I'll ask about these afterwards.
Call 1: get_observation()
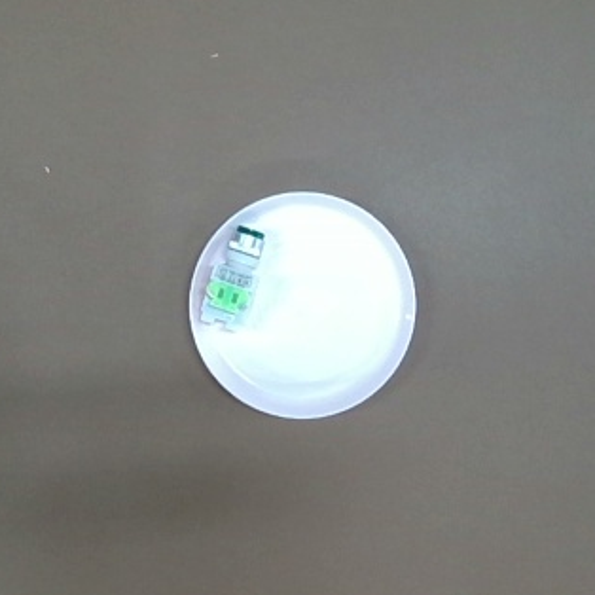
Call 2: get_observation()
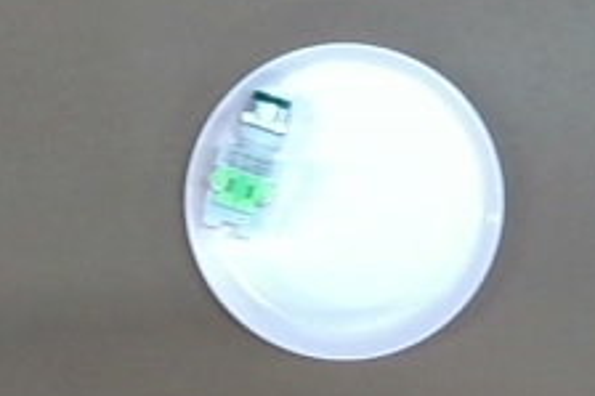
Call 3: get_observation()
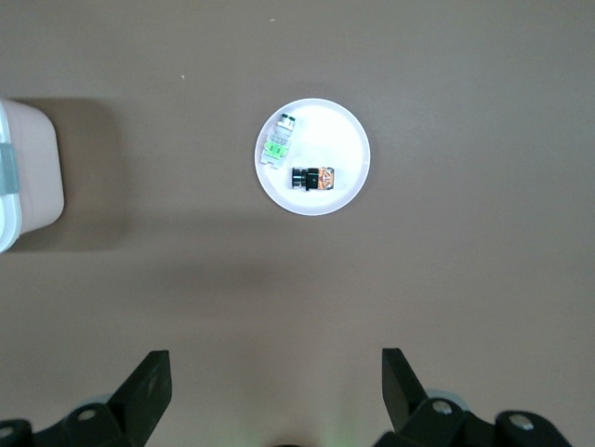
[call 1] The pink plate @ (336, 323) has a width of 18.6 centimetres.
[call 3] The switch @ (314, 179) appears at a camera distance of 58.4 centimetres.
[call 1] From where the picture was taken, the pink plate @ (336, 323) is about 61.3 centimetres away.
